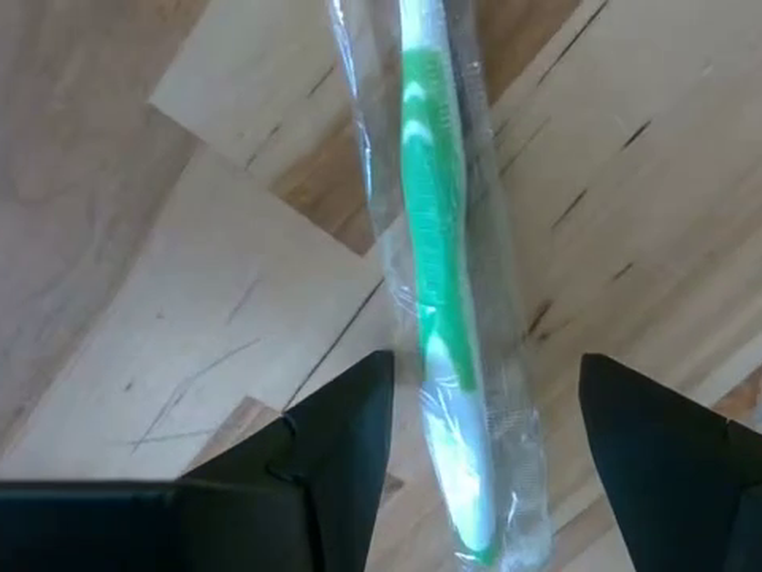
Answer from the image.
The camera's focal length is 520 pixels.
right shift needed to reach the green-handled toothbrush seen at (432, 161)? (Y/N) N
